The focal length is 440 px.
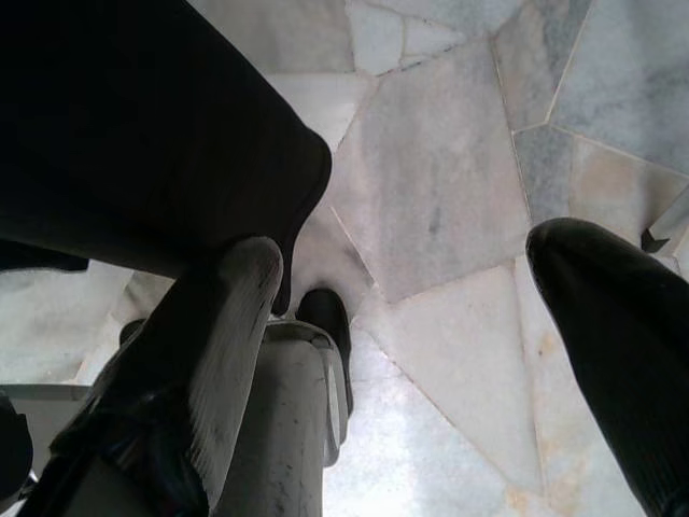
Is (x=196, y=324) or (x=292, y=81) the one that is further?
(x=292, y=81)

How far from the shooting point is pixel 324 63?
2.021ft

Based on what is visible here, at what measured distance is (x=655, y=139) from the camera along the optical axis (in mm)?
611

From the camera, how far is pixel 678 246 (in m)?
0.621

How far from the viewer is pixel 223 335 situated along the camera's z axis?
2.65 inches

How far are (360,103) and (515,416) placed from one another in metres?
0.502

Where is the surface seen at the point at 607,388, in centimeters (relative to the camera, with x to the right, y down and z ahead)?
(4.6, 2.4, 7.6)

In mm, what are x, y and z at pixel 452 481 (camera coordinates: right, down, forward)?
(157, 336, 629)

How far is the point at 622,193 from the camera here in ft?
2.018

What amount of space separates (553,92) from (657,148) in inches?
6.60

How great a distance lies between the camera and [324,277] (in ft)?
2.029

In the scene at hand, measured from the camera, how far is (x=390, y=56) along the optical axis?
61.4 cm

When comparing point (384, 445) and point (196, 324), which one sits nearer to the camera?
point (196, 324)

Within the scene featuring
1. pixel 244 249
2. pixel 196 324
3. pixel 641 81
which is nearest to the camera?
pixel 196 324

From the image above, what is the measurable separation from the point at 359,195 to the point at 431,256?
0.135m

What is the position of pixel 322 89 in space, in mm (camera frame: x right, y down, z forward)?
(-33, -232, 617)

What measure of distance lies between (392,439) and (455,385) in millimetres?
122

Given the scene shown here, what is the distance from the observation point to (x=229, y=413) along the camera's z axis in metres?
0.069

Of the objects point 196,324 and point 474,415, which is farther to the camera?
point 474,415

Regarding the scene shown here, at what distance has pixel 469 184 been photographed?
24.23 inches

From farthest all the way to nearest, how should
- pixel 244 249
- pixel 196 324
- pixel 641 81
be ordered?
pixel 641 81 > pixel 244 249 > pixel 196 324

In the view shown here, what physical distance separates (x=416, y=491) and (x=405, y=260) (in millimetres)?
341

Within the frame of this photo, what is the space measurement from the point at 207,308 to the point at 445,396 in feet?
2.009
